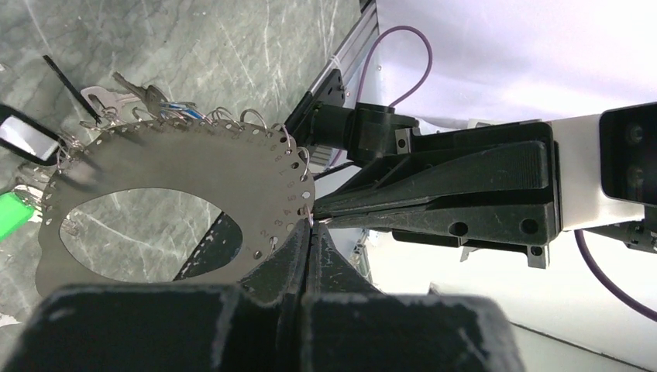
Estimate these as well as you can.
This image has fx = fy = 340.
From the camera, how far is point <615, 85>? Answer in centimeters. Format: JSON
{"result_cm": 58.1}

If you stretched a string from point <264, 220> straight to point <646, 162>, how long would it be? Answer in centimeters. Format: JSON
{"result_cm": 16.8}

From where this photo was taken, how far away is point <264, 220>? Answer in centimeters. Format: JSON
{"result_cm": 16.1}

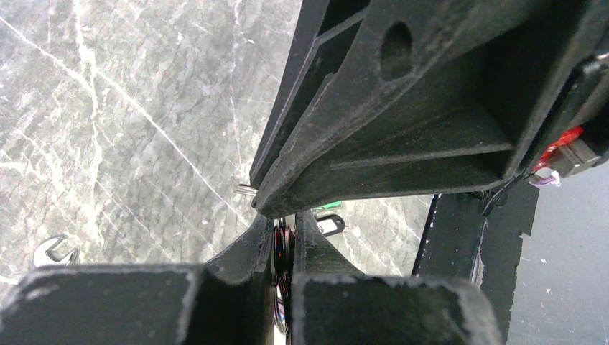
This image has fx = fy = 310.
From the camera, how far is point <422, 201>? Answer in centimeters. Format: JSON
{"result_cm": 36.4}

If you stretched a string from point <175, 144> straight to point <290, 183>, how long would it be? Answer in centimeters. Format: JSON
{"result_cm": 28.0}

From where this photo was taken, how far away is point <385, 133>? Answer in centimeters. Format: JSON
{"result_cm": 8.1}

